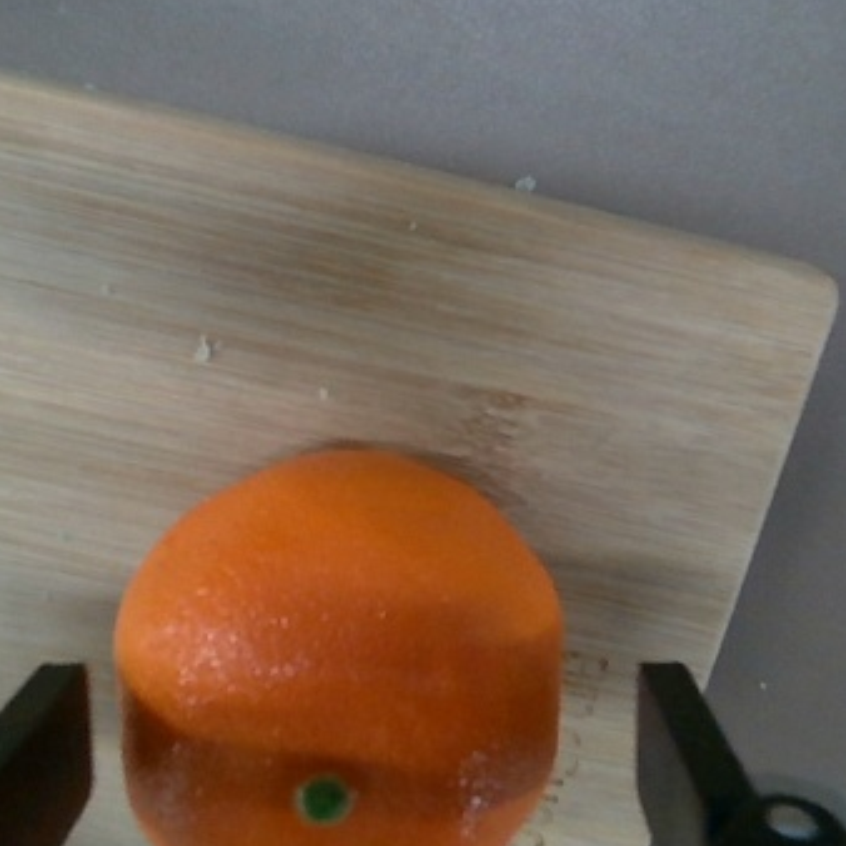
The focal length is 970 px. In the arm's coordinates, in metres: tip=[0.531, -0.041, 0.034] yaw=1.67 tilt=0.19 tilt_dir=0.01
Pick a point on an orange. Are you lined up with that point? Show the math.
Orange: at (339, 649)
Where the gripper would land: (365, 687)
Error right in the image ≈ -0.001 m
Error up in the image ≈ 0.024 m
Image right, in the arm's axes = (cos(yaw), sin(yaw)) = (cos(1.67), sin(1.67)) = (-0.099, 0.995)
Image up, in the arm's axes = (-sin(yaw), cos(yaw)) = (-0.995, -0.099)
Move = error right · image right + error up · image up = -0.001 · (-0.099, 0.995) + 0.024 · (-0.995, -0.099) = (-0.024, -0.003) m
Goal = tip + move = (0.531, -0.041) + (-0.024, -0.003) = (0.507, -0.044) m
Length of the move = √((-0.024)² + (-0.003)²) = 0.024 m
Lined up (within 0.02 m)? 0.024 ≥ 0.02, so no
